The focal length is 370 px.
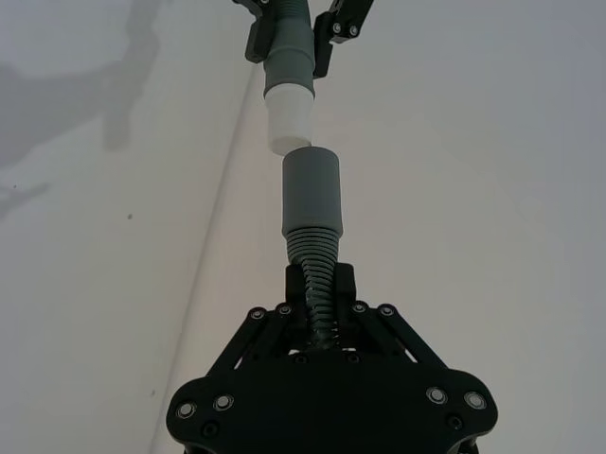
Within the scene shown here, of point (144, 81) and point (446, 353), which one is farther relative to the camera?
point (446, 353)

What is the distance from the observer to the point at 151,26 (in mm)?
305

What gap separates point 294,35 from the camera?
0.580 feet

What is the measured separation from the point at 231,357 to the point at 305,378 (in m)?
0.033

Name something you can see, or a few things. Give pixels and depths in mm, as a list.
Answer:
- ribbed pipe [313,253]: 166 mm

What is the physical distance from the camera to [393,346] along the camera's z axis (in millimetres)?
137

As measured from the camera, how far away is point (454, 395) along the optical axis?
105mm

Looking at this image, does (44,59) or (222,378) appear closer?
(222,378)

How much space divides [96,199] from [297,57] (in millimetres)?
227

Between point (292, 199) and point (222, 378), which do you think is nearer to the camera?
point (222, 378)

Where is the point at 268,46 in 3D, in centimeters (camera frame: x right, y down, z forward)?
(-1.6, -8.8, 18.0)

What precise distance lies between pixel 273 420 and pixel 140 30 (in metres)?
0.314

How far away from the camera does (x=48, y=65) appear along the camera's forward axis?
0.810ft

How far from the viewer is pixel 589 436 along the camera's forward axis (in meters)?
0.383

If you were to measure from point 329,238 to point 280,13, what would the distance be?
4.39 inches

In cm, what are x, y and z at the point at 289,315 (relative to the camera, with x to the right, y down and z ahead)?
(-0.5, 3.5, 14.8)

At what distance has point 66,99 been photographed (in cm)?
26.3

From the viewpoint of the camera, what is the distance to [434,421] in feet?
0.321
